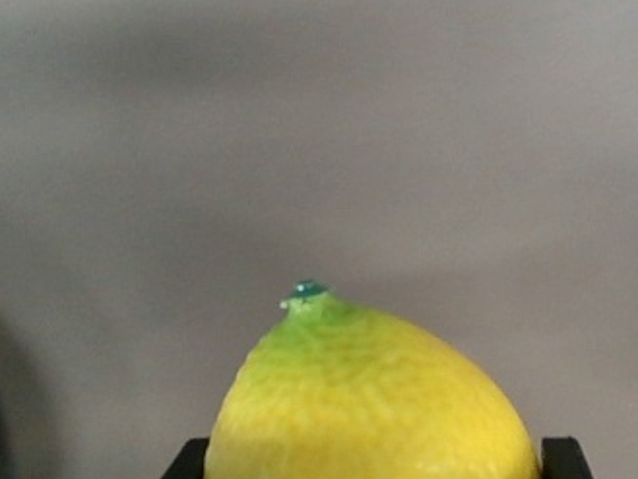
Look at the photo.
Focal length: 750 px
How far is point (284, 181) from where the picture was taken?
around 25.7cm
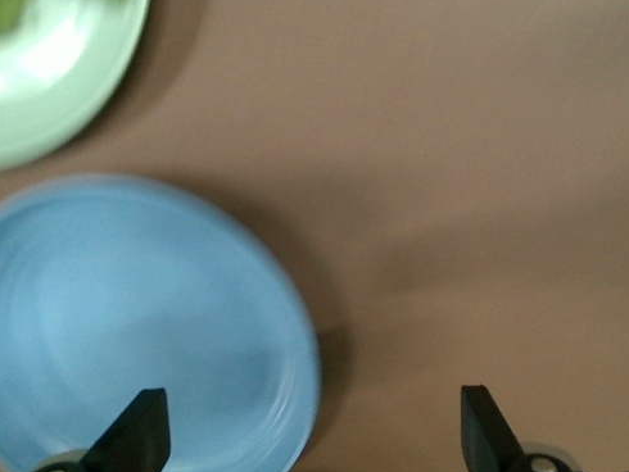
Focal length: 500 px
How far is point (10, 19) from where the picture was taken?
around 23.8cm
